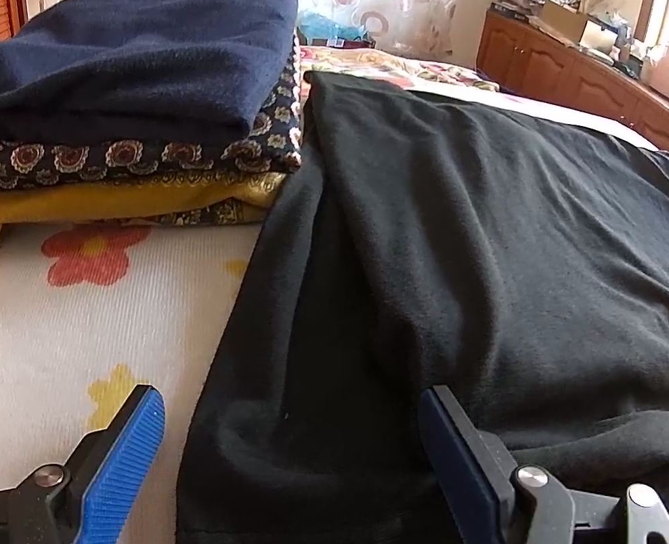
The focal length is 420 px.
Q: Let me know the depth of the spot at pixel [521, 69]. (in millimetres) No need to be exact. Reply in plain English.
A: The range from the camera to the spot at pixel [521, 69] is 1708 mm.
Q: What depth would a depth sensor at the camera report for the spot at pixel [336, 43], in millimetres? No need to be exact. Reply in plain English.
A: Looking through the camera, the spot at pixel [336, 43] is about 1656 mm away.
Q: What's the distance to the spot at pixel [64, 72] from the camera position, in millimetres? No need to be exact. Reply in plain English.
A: Measured from the camera, the spot at pixel [64, 72] is 122 mm away.
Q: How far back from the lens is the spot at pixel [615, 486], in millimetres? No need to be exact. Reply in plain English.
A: The spot at pixel [615, 486] appears at a camera distance of 109 mm.
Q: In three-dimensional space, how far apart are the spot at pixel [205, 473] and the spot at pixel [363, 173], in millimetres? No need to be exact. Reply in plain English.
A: Going straight from the spot at pixel [205, 473] to the spot at pixel [363, 173] covers 138 mm.
